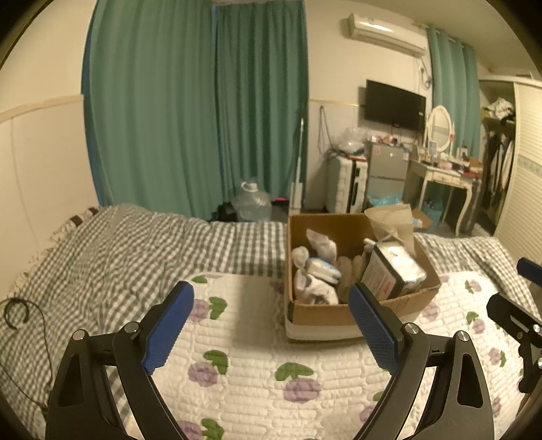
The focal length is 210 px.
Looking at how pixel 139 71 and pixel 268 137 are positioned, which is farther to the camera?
pixel 268 137

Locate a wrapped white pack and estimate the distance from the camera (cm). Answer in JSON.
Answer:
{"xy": [394, 274], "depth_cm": 22.5}

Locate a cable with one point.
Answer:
(16, 311)

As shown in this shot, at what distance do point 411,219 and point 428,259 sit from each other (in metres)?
0.067

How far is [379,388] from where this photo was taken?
195 mm

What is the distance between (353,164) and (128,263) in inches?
66.26

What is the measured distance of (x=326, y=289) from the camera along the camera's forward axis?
10.71 inches

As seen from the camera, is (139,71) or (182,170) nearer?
(139,71)

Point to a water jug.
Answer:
[252, 203]

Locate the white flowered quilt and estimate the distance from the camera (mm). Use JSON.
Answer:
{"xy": [257, 372], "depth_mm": 237}

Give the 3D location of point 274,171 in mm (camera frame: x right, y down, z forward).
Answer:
(60, -604, 2171)

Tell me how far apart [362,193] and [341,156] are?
367mm

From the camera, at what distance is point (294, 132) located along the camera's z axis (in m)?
1.981

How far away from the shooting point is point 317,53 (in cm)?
149.3

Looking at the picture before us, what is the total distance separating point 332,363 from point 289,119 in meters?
2.118

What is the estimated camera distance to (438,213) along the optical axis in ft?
5.341

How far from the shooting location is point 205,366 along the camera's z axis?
246 mm

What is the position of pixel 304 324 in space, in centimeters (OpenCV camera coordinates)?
(4.3, 11.7, 23.4)

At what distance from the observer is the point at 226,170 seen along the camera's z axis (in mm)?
2140

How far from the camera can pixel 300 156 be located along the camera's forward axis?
6.619 ft

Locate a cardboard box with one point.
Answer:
(352,313)

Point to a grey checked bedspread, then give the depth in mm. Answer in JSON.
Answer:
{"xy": [136, 250], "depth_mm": 436}

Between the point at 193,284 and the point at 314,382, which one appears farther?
the point at 193,284
